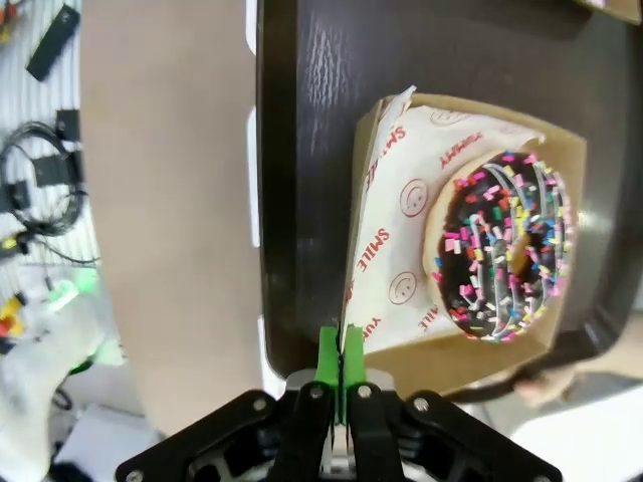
camera-to-spot at (x=50, y=27) distance - 437 millimeters
camera proximity the spot at (x=81, y=328) vs the spot at (x=576, y=17) - The spot at (x=576, y=17)
distance between the spot at (x=68, y=123) and the spot at (x=81, y=328) - 391 millimeters
the spot at (x=586, y=277) distance from viewpoint - 481 millimeters
the spot at (x=328, y=314) depth - 480 millimeters
the spot at (x=216, y=377) z-depth - 537 millimeters
the spot at (x=68, y=123) camera distance - 511 millimeters
the spot at (x=216, y=377) to the spot at (x=576, y=17) dist - 766 millimeters
